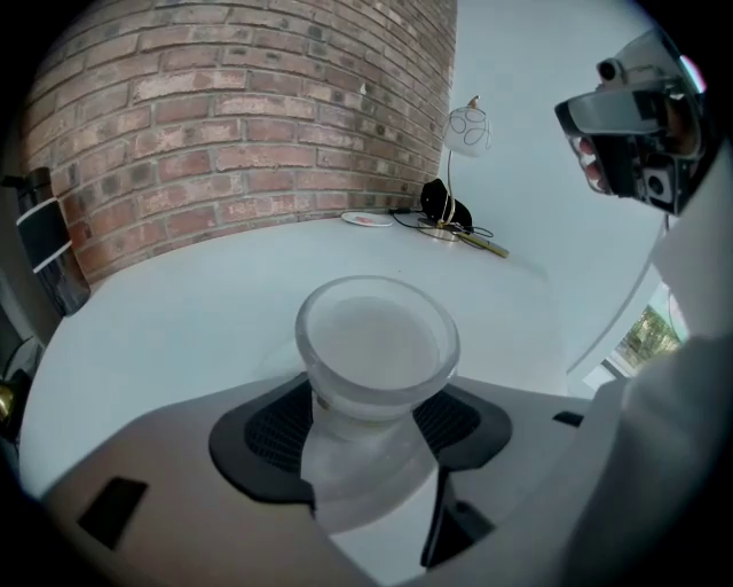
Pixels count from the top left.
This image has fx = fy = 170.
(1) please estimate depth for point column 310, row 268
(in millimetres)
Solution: Roughly 257mm
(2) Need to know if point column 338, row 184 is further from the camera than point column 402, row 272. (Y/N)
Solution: Y
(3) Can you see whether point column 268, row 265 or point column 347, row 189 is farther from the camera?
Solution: Point column 347, row 189
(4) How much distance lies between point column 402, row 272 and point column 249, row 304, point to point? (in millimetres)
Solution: Roughly 225mm
